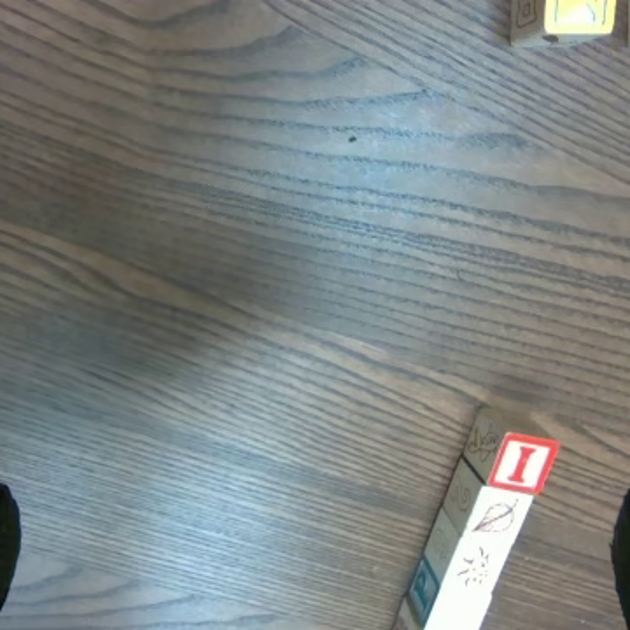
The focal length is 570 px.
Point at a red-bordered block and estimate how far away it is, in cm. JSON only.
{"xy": [525, 455], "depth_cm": 27.5}
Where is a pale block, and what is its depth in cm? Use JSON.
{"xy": [560, 25], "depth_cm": 22.4}
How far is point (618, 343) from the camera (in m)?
0.300
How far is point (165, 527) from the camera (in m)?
0.294
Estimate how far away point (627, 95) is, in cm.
26.6
